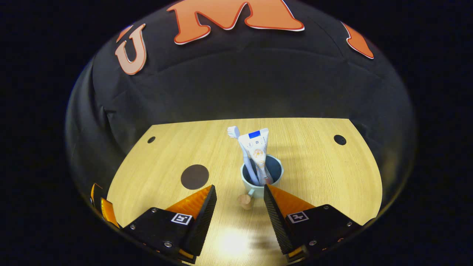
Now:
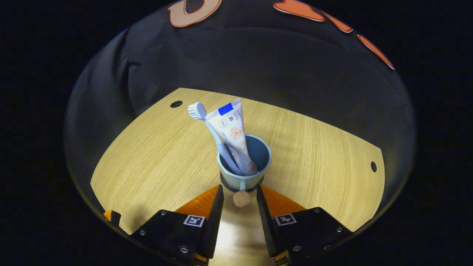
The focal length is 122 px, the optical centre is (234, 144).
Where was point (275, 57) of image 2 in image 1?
[253, 71]
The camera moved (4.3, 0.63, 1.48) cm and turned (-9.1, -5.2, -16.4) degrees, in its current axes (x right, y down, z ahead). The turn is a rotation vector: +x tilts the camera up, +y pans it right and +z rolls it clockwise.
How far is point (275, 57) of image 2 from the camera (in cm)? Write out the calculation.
Match in image 1: (253, 71)
Lens distortion: too large to triangulate
Estimated depth ≈ 23.4 cm
